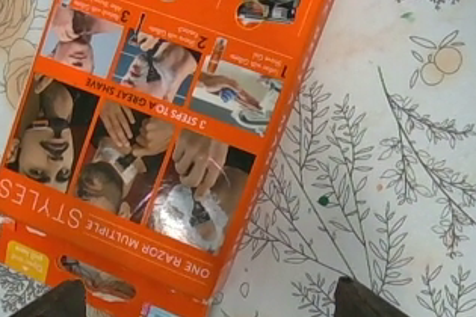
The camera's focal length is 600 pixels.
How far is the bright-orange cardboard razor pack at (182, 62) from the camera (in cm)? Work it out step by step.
True size ≈ 9.8 cm
Edge pixels: (50, 18), (292, 100)
Apparent size = √((292 − 50)² + (100 − 18)²) = 256 px
Distance = focal length × true size / apparent size = 600 × 9.8 / 256 = 23.0 cm
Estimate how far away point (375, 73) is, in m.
0.227
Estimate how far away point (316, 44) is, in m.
0.229
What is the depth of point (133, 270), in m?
0.228
